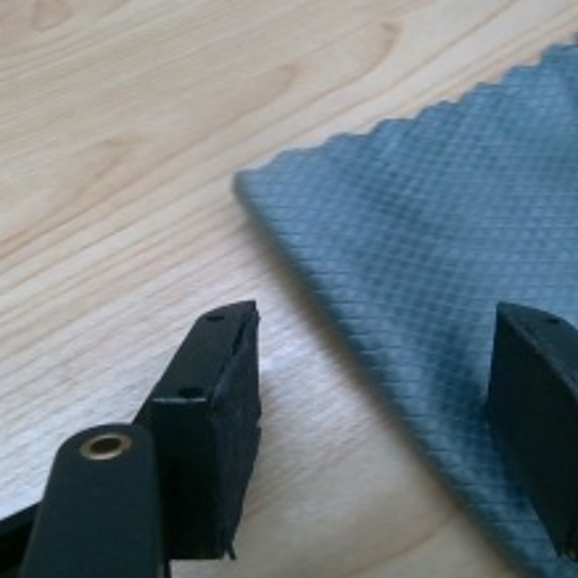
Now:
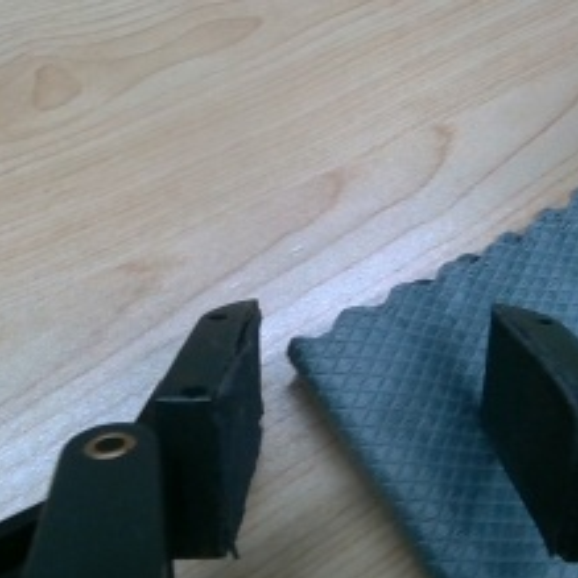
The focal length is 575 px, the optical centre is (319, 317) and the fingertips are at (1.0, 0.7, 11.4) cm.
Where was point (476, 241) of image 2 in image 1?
[416, 110]
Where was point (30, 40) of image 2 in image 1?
out of view
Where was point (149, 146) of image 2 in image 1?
[128, 52]
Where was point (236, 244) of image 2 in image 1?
[200, 122]
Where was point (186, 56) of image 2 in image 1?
out of view
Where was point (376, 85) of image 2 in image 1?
out of view
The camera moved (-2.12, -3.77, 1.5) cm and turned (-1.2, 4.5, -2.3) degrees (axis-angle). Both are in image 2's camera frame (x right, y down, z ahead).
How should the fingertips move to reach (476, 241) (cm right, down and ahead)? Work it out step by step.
Match in image 1: (416, 110)
Lens distortion: small
With the camera's turn undone = (416, 110) rotated by (1.2, -4.5, 2.3) degrees = (379, 102)
Parallax in y = 102 - 241 = -139 px
Pixels from centre = 102 - 317 = -215 px
Depth = (focal length * move down - pixels from centre * move ahead) / parallax = (575 * (-3.77) - (-215) * 1.5) / (-139) = (-2167.75 - (-322.5)) / (-139) = -1845.25 / (-139) = 13.3 cm
Right of the camera = (x - centre x) * depth / focal length = (476 - 319) * 13.3 / 575 = 3.6 cm
Down from the camera = (y - centre y) * depth / focal length = (241 - 317) * 13.3 / 575 = -1.8 cm
Offset = (right, down, depth) - fingertips = (3.6, -1.8, 13.3) - (1.0, 0.7, 11.4) = (2.6, -2.5, 1.9) cm
Between the fingers? no
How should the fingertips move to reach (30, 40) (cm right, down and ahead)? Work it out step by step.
Match in image 1: out of view, so can't triangulate
Estimated depth ≈ 14.7 cm
Right of the camera ≈ -7.5 cm
Down from the camera ≈ -7.2 cm
Offset = (right, down, depth) - fingertips = (-7.5, -7.2, 14.7) - (1.0, 0.7, 11.4) = (-8.5, -7.9, 3.3) cm
Between the fingers? no
